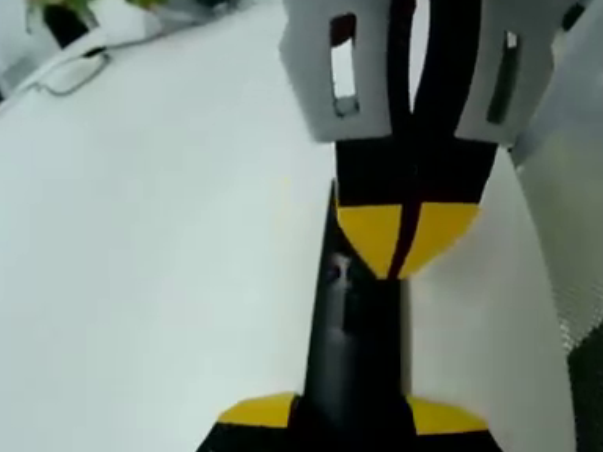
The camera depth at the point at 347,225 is 0.110 m.
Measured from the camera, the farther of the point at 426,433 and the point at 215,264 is the point at 215,264.
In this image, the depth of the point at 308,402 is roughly 0.116 m.
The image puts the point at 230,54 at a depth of 0.375 m.
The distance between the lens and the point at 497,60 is 0.070 m.
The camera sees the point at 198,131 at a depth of 0.262 m.
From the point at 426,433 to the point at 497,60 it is 0.103 m.
